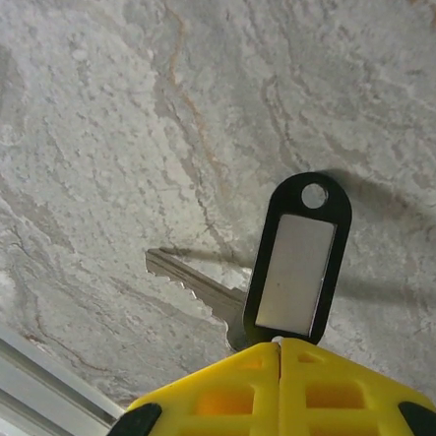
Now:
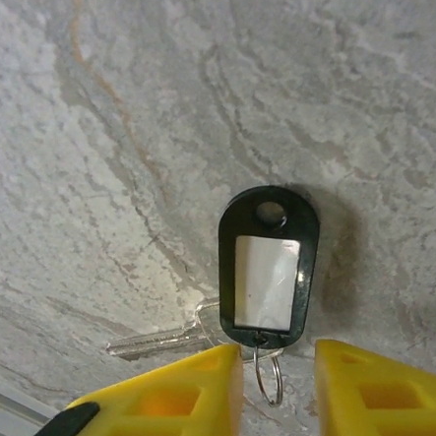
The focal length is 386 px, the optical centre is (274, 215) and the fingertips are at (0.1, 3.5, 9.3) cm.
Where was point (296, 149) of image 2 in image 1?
[330, 155]
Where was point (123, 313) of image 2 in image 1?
[173, 294]
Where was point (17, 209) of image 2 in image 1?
[102, 198]
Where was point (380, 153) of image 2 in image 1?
[394, 159]
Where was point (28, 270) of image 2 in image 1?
[100, 252]
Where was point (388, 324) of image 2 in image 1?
[398, 308]
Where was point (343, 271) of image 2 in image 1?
[362, 258]
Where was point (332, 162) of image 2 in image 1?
[357, 166]
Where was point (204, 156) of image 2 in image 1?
[258, 159]
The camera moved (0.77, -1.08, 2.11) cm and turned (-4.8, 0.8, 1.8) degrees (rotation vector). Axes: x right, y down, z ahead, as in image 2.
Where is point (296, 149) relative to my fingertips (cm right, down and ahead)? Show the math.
Same point in image 1: (330, 155)
Lens distortion: small
Without the rotation = (330, 155) rotated by (4.8, -0.8, -1.8) degrees = (323, 120)
Parallax in y = 120 - 149 = -29 px
Pixels from centre = 120 - 215 = -95 px
Depth = (focal length * move down - pixels from centre * move ahead) / parallax = (386 * (-1.08) - (-95) * 2.11) / (-29) = (-416.88 - (-200.45)) / (-29) = -216.43 / (-29) = 7.5 cm
Right of the camera = (x - centre x) * depth / focal length = (296 - 274) * 7.5 / 386 = 0.4 cm
Down from the camera = (y - centre y) * depth / focal length = (149 - 215) * 7.5 / 386 = -1.3 cm
From the fingertips = (right, down, depth) - fingertips = (0.4, -1.3, 7.5) - (0.1, 3.5, 9.3) = (0.3, -4.8, -1.8) cm
If I closed now, would that point be between the fingertips? no
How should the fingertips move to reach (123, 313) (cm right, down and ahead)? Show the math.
Same point in image 1: (173, 294)
Lens distortion: small
Without the rotation = (173, 294) rotated by (4.8, -0.8, -1.8) degrees = (171, 264)
Parallax in y = 264 - 313 = -49 px
Pixels from centre = 264 - 215 = 49 px
Depth = (focal length * move down - pixels from centre * move ahead) / parallax = (386 * (-1.08) - 49 * 2.11) / (-49) = (-416.88 - 103.39) / (-49) = -520.27 / (-49) = 10.6 cm
Right of the camera = (x - centre x) * depth / focal length = (123 - 274) * 10.6 / 386 = -4.1 cm
Down from the camera = (y - centre y) * depth / focal length = (313 - 215) * 10.6 / 386 = 2.7 cm
From the fingertips = (right, down, depth) - fingertips = (-4.1, 2.7, 10.6) - (0.1, 3.5, 9.3) = (-4.2, -0.8, 1.3) cm
If I closed now, would that point be between the fingertips? no
